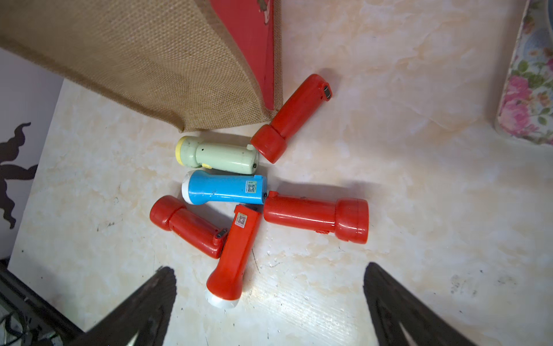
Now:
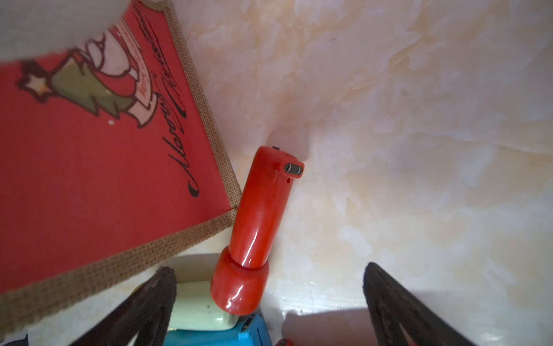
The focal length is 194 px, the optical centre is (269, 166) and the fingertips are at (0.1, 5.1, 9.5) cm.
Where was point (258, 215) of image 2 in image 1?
[299, 107]
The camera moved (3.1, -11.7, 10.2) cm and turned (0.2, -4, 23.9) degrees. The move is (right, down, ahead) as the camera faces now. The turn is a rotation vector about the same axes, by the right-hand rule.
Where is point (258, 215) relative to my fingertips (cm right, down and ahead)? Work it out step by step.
Match in image 1: (299, 107)
Lens distortion: small, but non-square pixels can throw off triangulation
Depth ≈ 14.9 cm
Right of the camera ≈ -0.8 cm
Down from the camera ≈ 3.5 cm
Offset = (right, down, depth) - fingertips = (-0.8, 3.5, 14.9) - (0.1, 5.1, 9.5) = (-0.9, -1.6, 5.4) cm
Between the fingers? no
